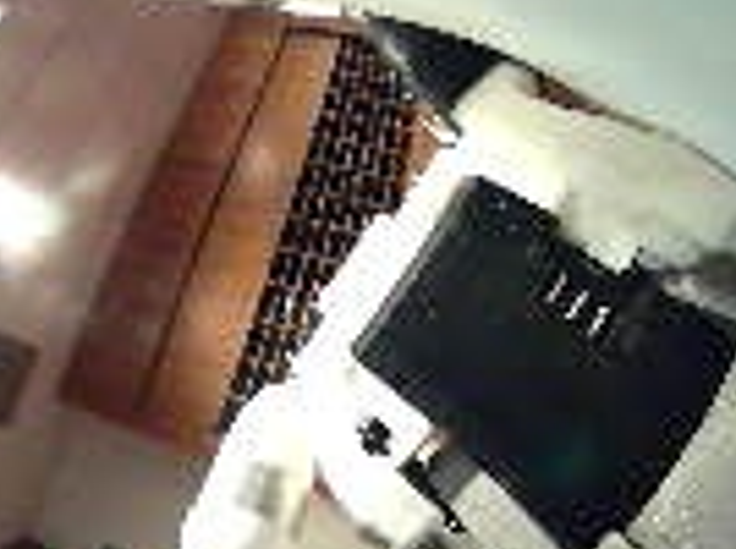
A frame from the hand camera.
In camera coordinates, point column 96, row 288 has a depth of 108.5 inches.
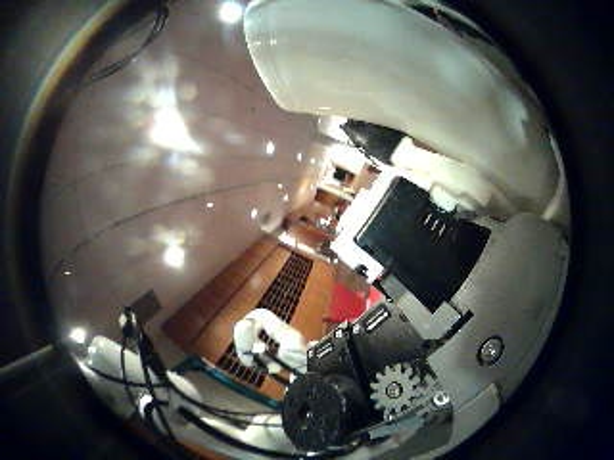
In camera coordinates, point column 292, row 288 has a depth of 150.7 inches.
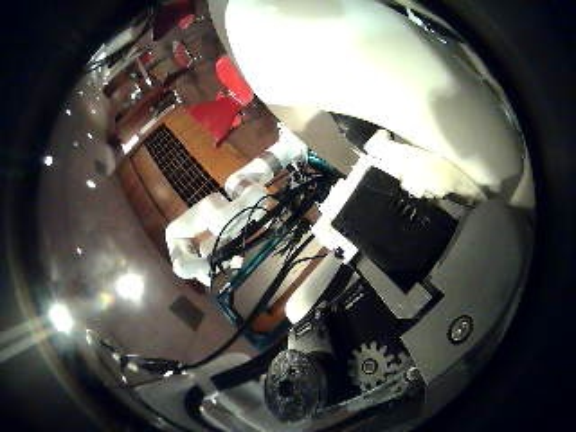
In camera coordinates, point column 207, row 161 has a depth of 112.1 inches.
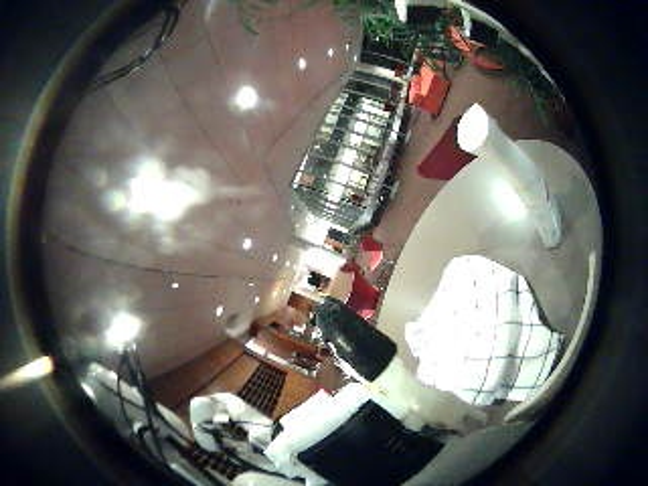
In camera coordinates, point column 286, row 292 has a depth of 257.8 inches.
